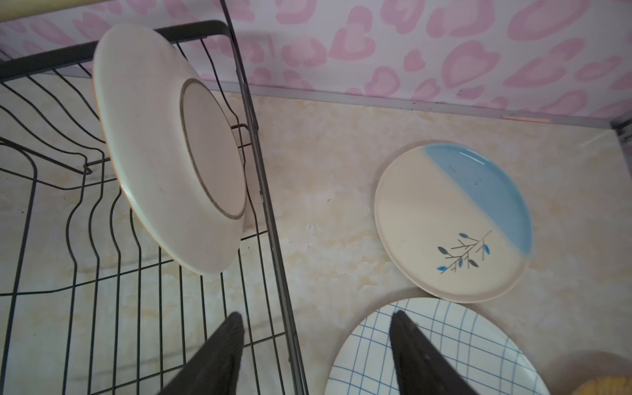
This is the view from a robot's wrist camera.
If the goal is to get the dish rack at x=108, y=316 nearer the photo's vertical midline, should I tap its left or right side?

left

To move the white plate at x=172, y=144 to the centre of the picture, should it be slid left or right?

right

